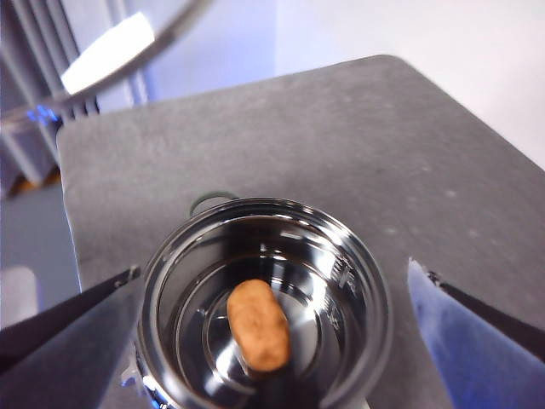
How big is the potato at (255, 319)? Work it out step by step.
Physical size ≈ 9.2 cm
Edge pixels: (239, 284), (278, 367)
Size in pixels = √((278 − 239)² + (367 − 284)²) = 92 px
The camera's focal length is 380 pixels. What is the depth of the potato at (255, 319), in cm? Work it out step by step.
Distance = focal length × physical size / size in pixels = 380 × 9.2 / 92 = 38.0 cm
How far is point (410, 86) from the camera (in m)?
0.887
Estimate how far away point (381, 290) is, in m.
0.384
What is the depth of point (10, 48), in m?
1.279
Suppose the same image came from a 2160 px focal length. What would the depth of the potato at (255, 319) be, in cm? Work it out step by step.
Distance = focal length × physical size / size in pixels = 2160 × 9.2 / 92 = 216.0 cm
